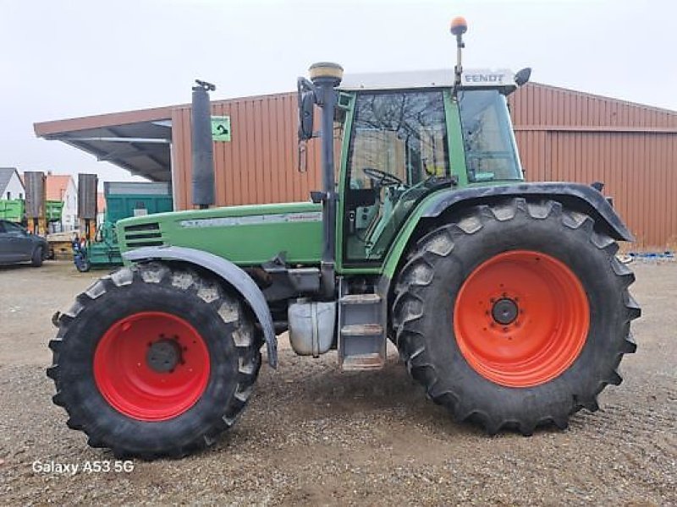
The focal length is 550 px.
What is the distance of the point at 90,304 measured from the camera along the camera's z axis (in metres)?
3.31

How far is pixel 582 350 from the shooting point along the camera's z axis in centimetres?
357

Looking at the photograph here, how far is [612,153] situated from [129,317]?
14985 millimetres

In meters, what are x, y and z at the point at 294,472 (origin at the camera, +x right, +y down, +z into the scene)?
(-0.24, 1.23, 3.10)

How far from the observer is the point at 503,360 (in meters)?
3.73

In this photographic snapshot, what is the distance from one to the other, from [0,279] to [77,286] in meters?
3.22

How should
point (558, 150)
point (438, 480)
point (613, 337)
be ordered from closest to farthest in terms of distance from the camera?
point (438, 480) → point (613, 337) → point (558, 150)

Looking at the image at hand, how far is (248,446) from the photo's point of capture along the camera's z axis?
11.3ft

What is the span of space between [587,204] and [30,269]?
55.1 ft

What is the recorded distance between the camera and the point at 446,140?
3912 mm

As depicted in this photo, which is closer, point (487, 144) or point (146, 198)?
point (487, 144)

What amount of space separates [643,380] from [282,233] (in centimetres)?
325

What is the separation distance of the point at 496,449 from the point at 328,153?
213 cm

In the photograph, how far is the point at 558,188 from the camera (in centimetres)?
356

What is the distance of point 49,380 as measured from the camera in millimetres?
5051

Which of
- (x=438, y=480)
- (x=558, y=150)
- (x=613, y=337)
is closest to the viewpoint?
(x=438, y=480)

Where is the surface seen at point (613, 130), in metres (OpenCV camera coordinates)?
(7.45, -3.33, 14.95)

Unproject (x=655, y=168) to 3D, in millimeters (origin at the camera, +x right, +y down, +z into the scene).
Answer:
(8818, -2366, 15391)

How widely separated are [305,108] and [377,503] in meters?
2.30

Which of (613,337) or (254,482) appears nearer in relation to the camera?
(254,482)

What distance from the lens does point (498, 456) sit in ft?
10.5

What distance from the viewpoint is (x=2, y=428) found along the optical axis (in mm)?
3885

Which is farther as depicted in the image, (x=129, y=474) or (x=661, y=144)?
(x=661, y=144)
